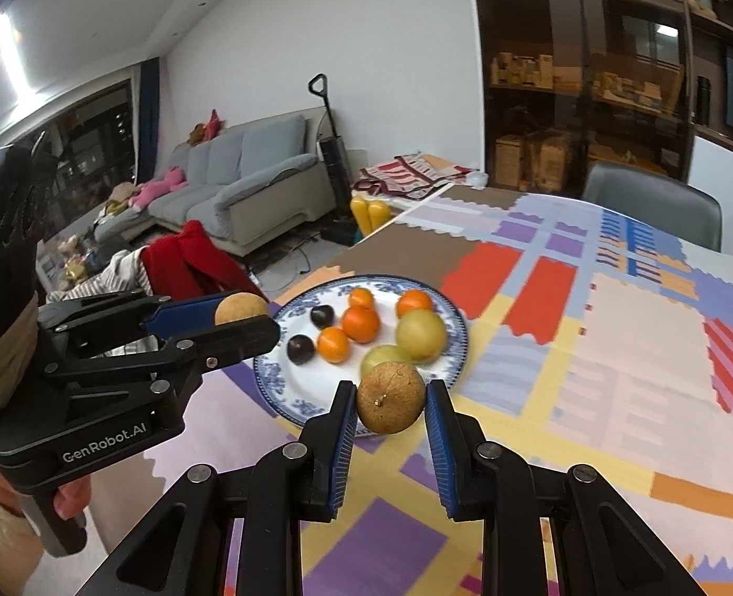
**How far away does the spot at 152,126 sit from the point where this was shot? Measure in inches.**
128.9 inches

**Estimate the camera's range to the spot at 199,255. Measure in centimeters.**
51.4 centimeters

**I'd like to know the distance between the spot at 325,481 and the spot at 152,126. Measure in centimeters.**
500.2 centimeters

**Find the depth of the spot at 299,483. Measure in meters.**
0.072 meters

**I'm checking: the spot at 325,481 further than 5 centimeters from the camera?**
yes

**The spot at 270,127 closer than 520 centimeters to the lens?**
yes

